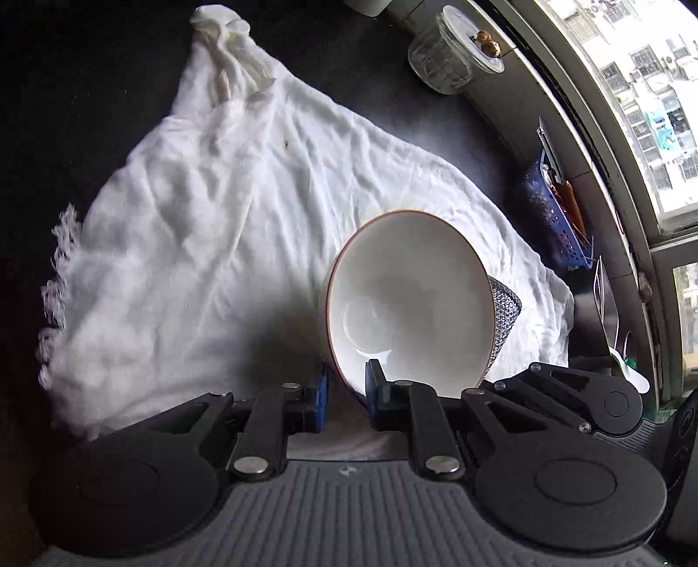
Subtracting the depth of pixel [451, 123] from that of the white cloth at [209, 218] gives -163 mm.
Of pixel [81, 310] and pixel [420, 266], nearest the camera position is pixel [81, 310].
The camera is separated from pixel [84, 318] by 126 mm.
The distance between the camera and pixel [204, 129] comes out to 175 mm.
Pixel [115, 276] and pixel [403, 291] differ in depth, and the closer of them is pixel [115, 276].
